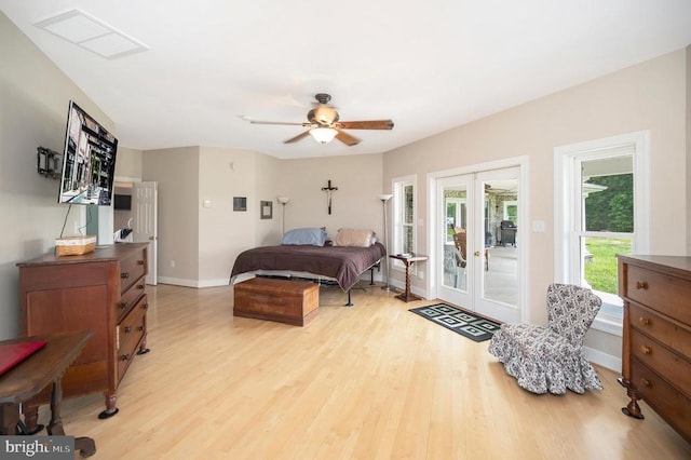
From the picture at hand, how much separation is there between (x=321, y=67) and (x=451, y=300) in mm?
3620

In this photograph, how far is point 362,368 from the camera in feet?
8.40

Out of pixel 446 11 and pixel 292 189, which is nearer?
pixel 446 11

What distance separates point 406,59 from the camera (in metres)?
2.32

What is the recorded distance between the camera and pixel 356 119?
12.2ft

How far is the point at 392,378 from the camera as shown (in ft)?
7.93

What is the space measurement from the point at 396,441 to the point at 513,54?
284cm

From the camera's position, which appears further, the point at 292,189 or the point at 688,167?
the point at 292,189

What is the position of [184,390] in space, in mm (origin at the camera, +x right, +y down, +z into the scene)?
(-1242, 1234, 2232)

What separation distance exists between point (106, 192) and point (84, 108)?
3.46 feet

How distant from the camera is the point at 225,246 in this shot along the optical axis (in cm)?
548

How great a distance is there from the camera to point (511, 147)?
10.9 ft

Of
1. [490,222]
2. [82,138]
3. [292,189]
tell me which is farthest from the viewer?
[292,189]

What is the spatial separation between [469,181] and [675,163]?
198 cm

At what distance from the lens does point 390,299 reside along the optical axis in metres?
4.68

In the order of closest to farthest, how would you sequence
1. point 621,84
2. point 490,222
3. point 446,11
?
point 446,11 → point 621,84 → point 490,222

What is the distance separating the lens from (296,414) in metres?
1.97

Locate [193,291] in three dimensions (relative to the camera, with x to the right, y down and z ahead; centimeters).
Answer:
(-266, 107, 509)

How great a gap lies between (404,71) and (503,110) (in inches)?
62.5

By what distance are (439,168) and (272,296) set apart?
2998 mm

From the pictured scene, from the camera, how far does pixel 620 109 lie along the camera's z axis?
8.09 feet

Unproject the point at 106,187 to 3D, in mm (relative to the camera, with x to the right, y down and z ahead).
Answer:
(-2213, -395, 2684)

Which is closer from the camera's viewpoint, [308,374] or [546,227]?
[308,374]
